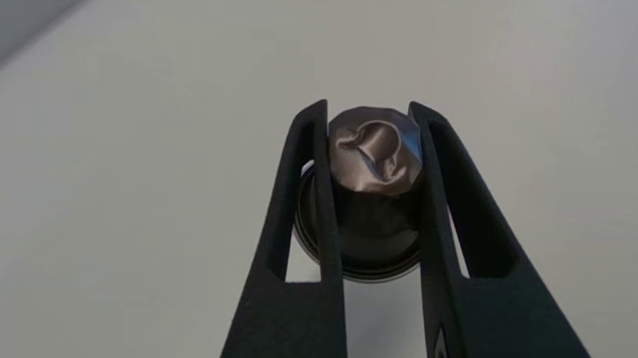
Between point (160, 199) and the small coffee capsule near (375, 185), the one that comes first in depth is the small coffee capsule near (375, 185).
The depth of point (602, 72) is 206 mm.
A straight line from the small coffee capsule near (375, 185) to point (148, 38) would be 191 mm long.
Measured from the camera, point (319, 82) is 223 mm away.
The estimated depth of point (165, 107) from the camera is 225 mm.
